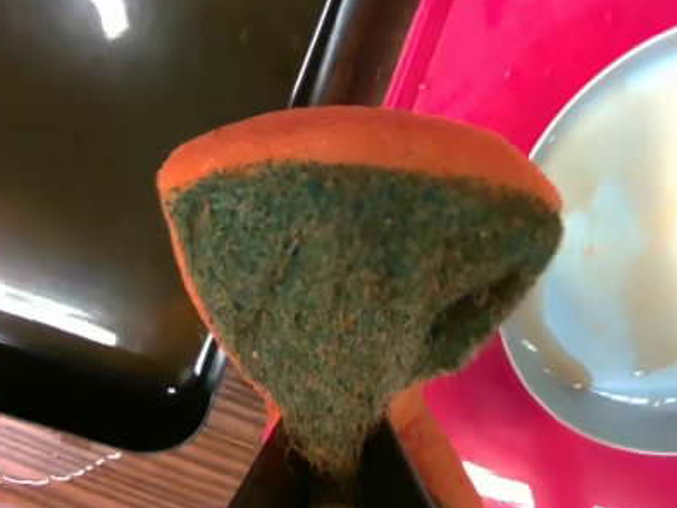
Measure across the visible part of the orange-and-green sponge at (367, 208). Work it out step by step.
Actual span ~ 4.7 cm
Edges: (226, 350), (454, 122)
Span in the image = sqrt((454 - 226)**2 + (350 - 122)**2) = 322 px
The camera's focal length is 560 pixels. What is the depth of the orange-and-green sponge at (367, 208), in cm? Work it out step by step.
Distance = focal length * actual span / span in the image = 560 * 4.7 / 322 = 8.2 cm
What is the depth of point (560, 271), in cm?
23.9
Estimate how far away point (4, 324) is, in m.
0.239
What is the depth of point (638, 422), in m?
0.262
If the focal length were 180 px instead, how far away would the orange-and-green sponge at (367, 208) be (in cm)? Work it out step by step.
Distance = focal length * actual span / span in the image = 180 * 4.7 / 322 = 2.6 cm
